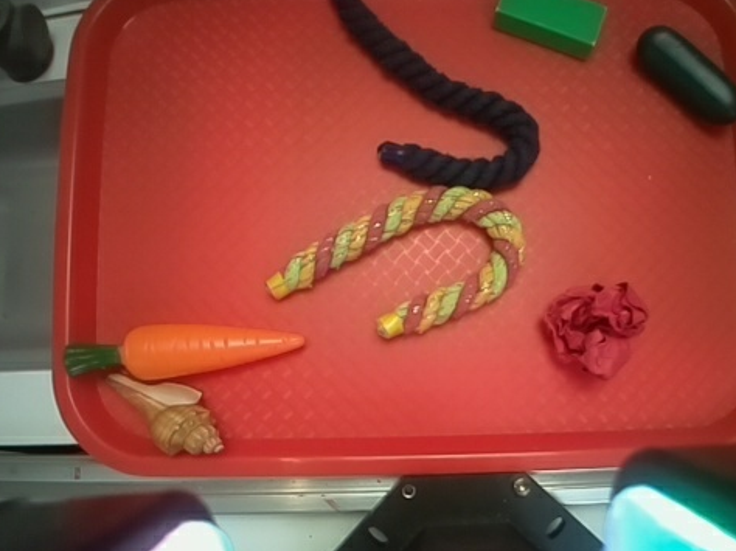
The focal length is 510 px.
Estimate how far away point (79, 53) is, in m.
0.29
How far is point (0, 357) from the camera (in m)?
0.31
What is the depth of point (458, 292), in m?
0.30
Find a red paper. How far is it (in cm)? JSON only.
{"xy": [593, 331], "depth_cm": 29.7}
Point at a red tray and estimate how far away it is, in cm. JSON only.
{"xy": [87, 197], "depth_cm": 29.9}
